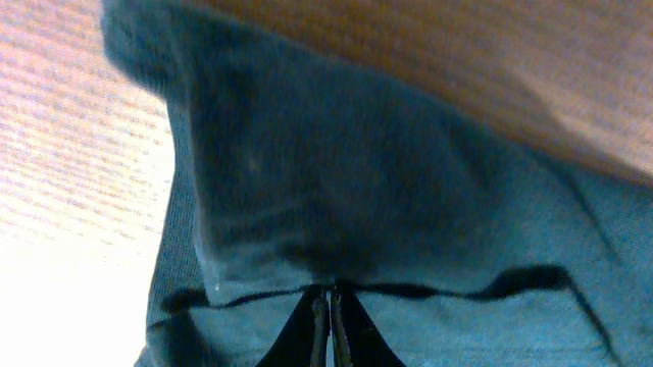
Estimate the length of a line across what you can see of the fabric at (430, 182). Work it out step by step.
Actual size ≈ 12.9 cm
Opposite edges: (173, 182), (626, 182)
Apparent size = 626 - 173 = 453 px
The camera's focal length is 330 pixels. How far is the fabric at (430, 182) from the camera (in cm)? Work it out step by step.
Distance = focal length · actual size / apparent size = 330 · 12.9 / 453 = 9.4 cm
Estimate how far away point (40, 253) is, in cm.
11.9
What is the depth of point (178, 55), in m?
0.082
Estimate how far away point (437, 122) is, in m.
0.086
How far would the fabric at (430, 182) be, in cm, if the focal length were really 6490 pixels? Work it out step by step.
Distance = focal length · actual size / apparent size = 6490 · 12.9 / 453 = 184.8 cm
